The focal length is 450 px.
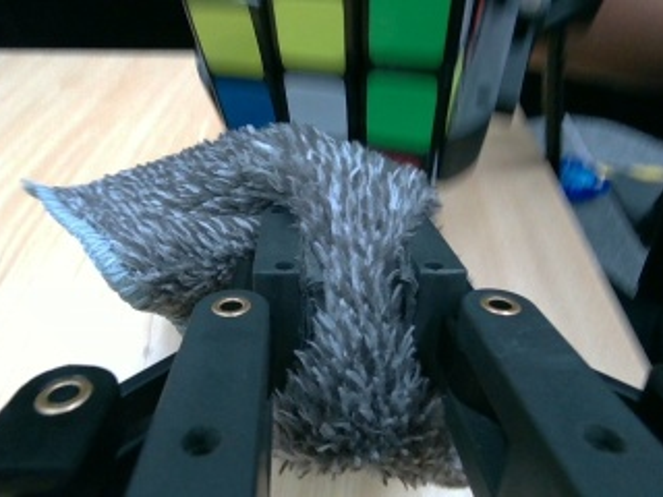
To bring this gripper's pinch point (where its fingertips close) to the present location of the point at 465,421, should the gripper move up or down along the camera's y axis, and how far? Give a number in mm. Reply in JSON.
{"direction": "down", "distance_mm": 26}

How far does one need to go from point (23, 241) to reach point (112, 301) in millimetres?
84

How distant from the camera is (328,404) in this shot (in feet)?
0.270

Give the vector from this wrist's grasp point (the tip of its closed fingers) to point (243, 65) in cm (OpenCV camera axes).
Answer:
(-2.8, -5.0, 0.4)

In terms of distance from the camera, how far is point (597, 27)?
27.1 cm

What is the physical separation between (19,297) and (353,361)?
0.757ft

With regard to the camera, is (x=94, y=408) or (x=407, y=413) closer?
(x=94, y=408)

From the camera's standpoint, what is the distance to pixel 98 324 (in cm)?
22.4

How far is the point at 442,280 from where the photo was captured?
8.4 cm

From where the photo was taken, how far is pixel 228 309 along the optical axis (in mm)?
76

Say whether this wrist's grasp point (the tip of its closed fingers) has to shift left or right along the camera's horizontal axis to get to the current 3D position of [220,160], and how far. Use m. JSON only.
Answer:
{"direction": "left", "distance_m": 0.032}

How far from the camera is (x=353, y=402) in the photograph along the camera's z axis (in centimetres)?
8.2

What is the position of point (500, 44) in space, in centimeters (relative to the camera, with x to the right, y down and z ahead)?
(4.0, -4.8, 10.7)

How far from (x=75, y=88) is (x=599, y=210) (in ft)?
4.484

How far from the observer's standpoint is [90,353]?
0.212 meters

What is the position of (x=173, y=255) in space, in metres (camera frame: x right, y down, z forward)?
(-0.036, 0.002, 0.100)

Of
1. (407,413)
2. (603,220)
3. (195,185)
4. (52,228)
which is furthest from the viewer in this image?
(603,220)

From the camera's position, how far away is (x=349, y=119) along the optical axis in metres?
0.123

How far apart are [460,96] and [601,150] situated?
1.668 meters

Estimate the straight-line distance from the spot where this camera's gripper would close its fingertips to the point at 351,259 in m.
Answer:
0.023

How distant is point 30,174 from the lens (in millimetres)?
311

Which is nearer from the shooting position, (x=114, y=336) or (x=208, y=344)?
(x=208, y=344)

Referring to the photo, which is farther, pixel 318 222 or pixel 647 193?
pixel 647 193

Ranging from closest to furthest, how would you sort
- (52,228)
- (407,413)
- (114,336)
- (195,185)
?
(407,413), (195,185), (114,336), (52,228)

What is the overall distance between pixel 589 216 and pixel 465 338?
4.681 feet

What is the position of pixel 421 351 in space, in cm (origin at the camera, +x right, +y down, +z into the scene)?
(1.7, 2.0, 8.8)
